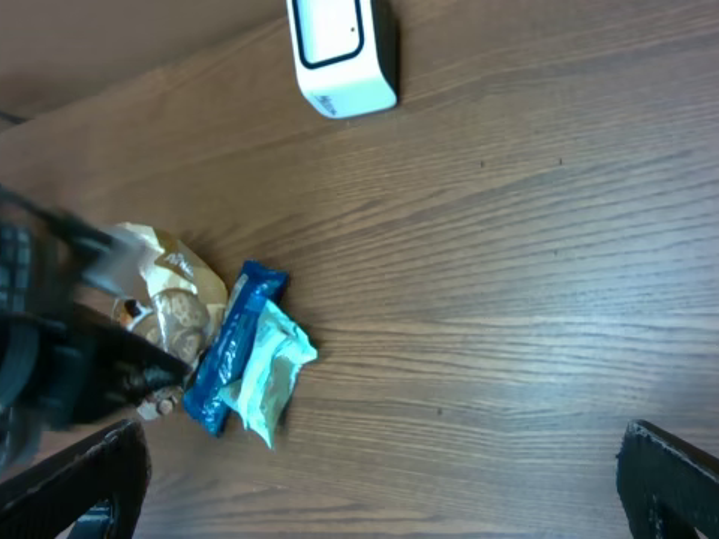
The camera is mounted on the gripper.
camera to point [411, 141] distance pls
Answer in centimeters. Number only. 47
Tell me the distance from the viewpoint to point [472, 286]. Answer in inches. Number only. 16
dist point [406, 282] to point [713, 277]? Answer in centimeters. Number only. 24
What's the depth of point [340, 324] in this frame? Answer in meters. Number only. 0.48
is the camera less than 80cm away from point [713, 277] Yes.
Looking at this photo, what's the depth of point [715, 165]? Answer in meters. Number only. 0.34
